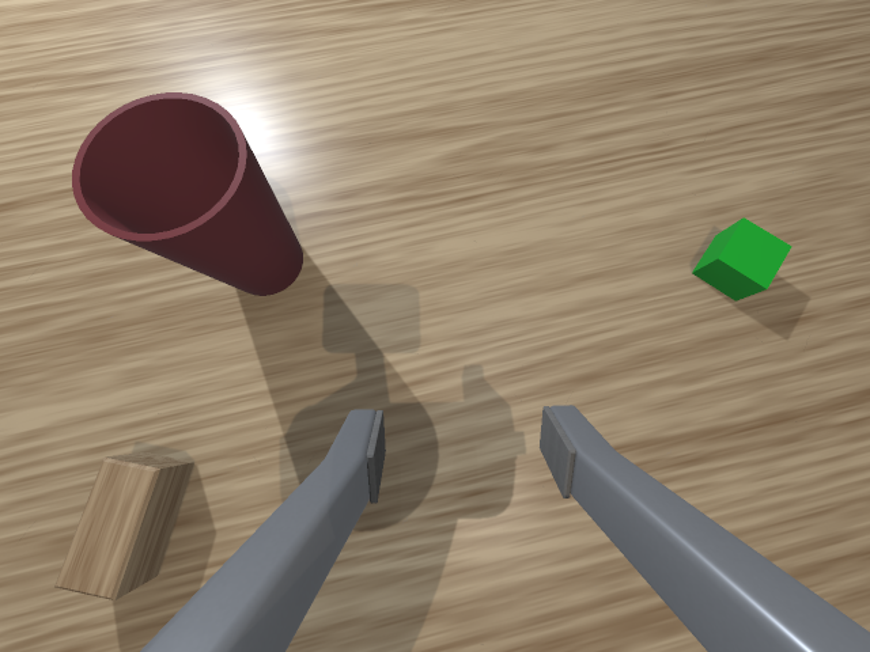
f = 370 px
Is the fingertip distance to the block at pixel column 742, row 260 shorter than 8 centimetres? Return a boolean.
False
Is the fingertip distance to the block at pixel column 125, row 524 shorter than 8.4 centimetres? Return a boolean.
False
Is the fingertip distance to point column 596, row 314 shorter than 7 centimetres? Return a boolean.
False
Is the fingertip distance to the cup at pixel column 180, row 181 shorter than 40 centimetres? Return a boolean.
True
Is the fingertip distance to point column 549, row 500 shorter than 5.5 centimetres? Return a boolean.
False
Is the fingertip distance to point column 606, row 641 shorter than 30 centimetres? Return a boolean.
True
